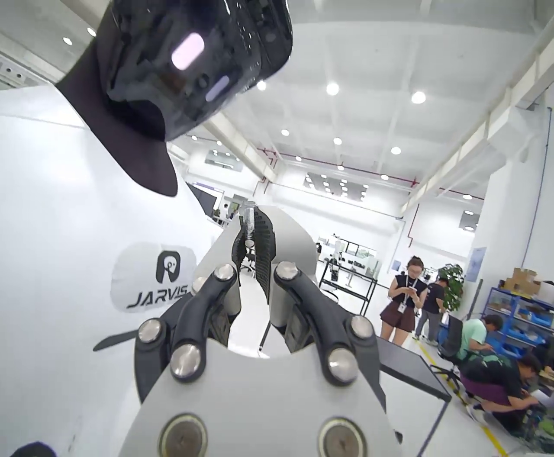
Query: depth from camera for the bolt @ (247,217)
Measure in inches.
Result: 4.9 in
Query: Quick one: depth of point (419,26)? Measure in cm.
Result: 255.7 cm
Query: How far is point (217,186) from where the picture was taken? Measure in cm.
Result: 702.6 cm
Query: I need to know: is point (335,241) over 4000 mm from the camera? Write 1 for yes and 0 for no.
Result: 1
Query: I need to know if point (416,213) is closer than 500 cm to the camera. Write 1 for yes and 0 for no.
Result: 0
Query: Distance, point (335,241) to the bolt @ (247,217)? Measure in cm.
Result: 710.8 cm
